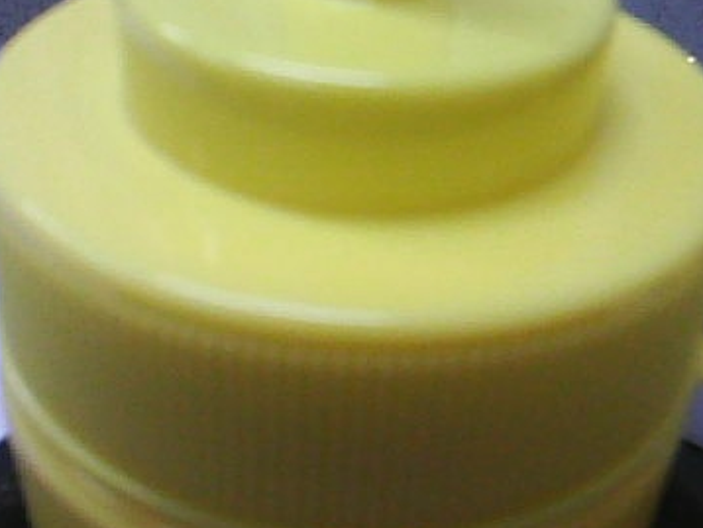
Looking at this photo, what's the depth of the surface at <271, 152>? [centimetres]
6.3cm
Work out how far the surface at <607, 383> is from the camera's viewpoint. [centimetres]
6.6cm
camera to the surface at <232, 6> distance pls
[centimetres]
6.7cm
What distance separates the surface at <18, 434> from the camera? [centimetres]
7.8cm
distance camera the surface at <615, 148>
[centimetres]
7.3cm
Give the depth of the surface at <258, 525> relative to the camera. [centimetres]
6.6cm
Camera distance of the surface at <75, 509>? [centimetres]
7.4cm
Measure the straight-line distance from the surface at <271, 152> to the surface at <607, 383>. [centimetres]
2.7cm
